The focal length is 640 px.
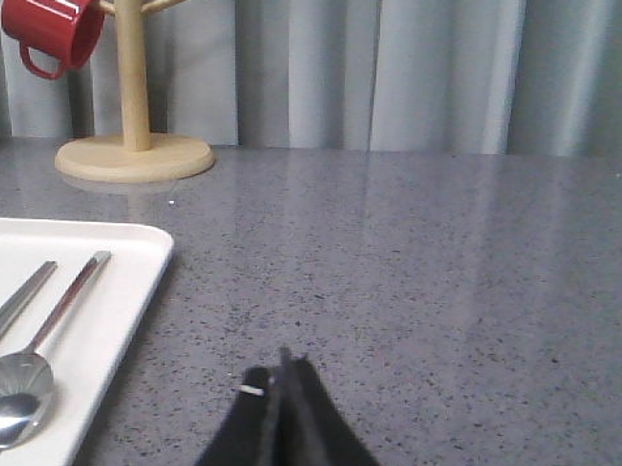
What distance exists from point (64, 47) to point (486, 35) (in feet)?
1.339

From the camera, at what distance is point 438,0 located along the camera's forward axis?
0.644m

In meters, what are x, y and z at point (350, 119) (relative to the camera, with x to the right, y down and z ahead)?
(0.043, -0.123, 0.702)

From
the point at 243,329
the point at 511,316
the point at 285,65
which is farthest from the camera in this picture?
the point at 285,65

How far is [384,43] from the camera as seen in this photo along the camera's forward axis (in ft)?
2.157

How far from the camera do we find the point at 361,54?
67.3 centimetres

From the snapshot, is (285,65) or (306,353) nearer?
(306,353)

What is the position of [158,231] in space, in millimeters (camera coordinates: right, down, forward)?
(-99, -1, 414)

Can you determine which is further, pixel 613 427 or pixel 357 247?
pixel 357 247

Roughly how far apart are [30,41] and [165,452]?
0.462 m

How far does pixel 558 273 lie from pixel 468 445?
0.196 meters

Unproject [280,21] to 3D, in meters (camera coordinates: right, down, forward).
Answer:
(-0.032, -0.218, 0.667)

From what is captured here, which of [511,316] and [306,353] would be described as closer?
[306,353]

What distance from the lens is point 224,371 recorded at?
0.966ft

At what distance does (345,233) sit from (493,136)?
30.2 cm

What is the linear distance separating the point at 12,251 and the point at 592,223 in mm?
421

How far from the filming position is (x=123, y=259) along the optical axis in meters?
0.402

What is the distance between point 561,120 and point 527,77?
0.059 meters

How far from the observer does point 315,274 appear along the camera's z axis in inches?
15.71

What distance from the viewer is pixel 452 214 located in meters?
0.517

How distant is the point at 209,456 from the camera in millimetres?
82

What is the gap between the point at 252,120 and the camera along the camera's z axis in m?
0.709

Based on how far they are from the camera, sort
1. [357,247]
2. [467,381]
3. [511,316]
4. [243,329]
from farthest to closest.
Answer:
[357,247], [511,316], [243,329], [467,381]
